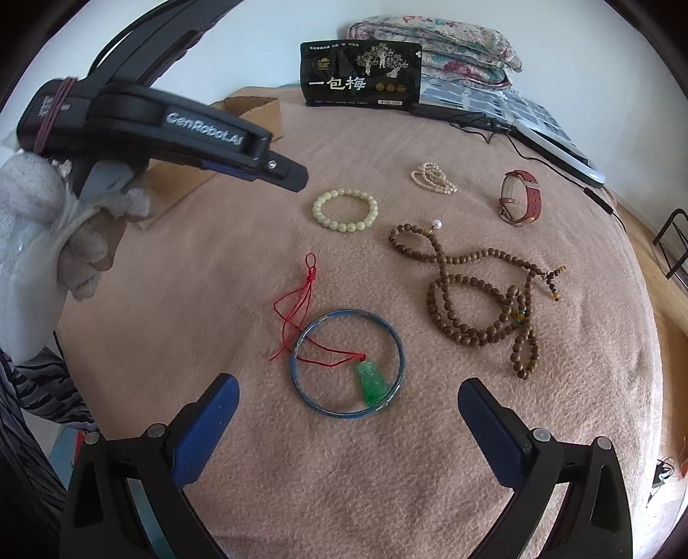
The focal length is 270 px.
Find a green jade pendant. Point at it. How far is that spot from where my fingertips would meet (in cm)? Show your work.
Where the fingertips would meet: at (348, 371), depth ~ 12.9 cm
Green jade pendant: at (370, 382), depth ~ 14.9 cm
Forward = object depth - fingertip depth = 14.9 - 12.9 = 2.0 cm
Right of the fingertips ~ 1.3 cm
Down from the fingertips ~ 1.2 cm
Total distance = sqrt(forward**2 + right**2 + down**2) = sqrt(2.0**2 + 1.3**2 + 1.2**2) = 2.7 cm
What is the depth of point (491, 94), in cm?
71.0
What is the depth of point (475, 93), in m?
0.677
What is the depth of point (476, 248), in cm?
20.7
